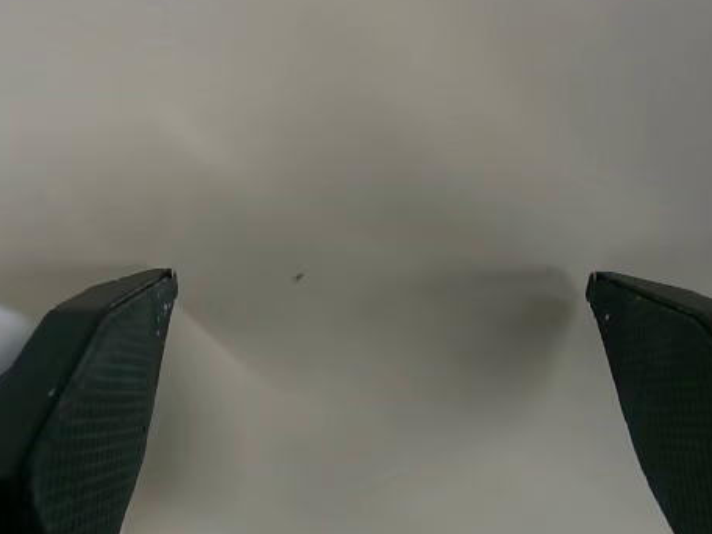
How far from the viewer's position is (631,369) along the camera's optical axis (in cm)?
9.0

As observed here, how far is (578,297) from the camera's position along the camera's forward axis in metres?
0.11

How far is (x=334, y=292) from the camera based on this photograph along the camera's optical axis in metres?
0.11

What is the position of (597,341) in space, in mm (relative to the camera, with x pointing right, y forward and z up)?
(43, 110, -13)

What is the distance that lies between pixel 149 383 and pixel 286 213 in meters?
0.04

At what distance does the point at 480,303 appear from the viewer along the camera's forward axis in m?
0.11

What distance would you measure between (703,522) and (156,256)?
9.2 centimetres

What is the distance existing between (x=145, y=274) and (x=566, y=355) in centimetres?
7.3

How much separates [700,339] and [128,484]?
0.07m

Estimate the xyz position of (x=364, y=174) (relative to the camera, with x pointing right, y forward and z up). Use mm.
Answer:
(1, 111, 17)

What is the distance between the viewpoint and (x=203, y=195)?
112 millimetres

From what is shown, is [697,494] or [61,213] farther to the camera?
[61,213]

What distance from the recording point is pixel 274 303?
0.11m

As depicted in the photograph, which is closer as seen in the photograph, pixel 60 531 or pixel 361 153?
pixel 60 531

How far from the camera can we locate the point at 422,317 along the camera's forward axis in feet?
0.37

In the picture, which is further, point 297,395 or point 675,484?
point 297,395

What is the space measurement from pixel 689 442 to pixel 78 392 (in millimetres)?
70

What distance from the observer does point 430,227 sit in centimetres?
11.2

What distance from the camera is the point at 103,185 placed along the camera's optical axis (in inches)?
4.40

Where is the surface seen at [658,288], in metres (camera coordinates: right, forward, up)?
(0.044, 0.089, -0.003)

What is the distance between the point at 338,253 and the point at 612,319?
1.86 inches
